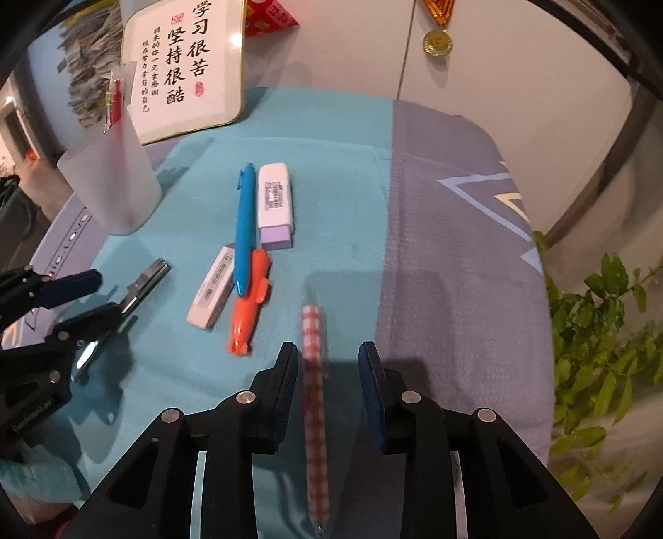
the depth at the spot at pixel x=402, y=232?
18.1 cm.
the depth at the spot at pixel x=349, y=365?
13.6 cm.
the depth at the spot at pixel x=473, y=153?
24.9 cm.
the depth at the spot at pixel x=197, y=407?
11.8 cm.
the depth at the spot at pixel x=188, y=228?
17.8 cm.
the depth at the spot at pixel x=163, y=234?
17.5 cm.
